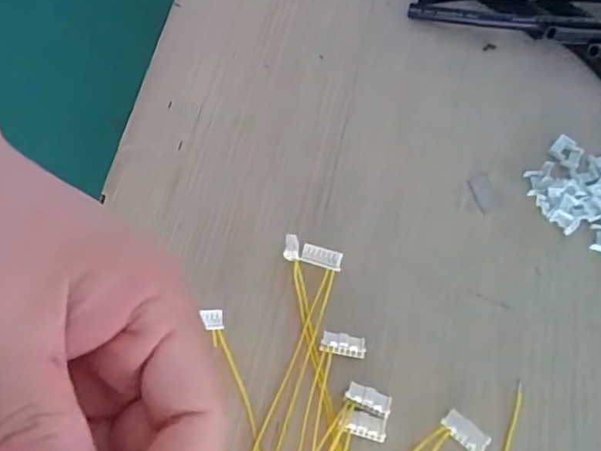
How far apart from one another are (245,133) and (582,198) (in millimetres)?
179

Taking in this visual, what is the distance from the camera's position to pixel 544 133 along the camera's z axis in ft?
1.043

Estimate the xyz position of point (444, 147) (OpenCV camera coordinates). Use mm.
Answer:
(76, -42, 315)

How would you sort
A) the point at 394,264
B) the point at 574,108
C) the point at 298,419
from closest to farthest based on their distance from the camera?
the point at 298,419 < the point at 394,264 < the point at 574,108

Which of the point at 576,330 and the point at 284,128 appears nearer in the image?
the point at 576,330

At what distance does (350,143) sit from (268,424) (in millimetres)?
150

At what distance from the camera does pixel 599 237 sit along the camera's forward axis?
0.298 metres

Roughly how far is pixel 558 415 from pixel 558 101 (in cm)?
16.6

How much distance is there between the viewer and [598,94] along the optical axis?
13.01 inches

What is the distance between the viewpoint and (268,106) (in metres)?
0.337

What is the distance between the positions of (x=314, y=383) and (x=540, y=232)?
13.7 cm

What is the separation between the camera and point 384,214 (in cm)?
30.2

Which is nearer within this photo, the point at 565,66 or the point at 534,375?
the point at 534,375

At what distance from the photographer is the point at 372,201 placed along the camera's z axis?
12.01 inches

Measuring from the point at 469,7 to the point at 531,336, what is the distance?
194 millimetres

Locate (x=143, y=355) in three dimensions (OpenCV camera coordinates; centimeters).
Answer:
(-4.0, 3.3, 14.9)

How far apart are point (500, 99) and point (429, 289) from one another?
4.74 inches

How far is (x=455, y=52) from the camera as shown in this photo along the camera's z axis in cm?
34.2

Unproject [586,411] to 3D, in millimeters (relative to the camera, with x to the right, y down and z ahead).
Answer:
(125, 81, 268)

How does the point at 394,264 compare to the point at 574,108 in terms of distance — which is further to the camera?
the point at 574,108

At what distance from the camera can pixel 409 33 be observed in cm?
35.0

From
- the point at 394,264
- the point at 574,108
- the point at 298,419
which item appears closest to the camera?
the point at 298,419

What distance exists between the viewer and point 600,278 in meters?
0.292
